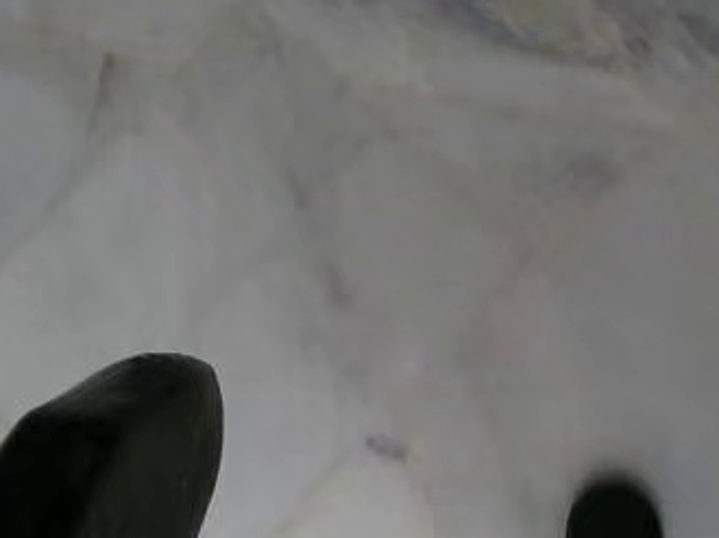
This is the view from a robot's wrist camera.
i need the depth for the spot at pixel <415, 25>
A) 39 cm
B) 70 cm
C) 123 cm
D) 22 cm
B
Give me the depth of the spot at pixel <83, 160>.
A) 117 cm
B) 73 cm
B
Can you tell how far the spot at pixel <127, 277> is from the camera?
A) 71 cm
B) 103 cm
A
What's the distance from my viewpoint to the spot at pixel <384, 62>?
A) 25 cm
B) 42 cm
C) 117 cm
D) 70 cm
D
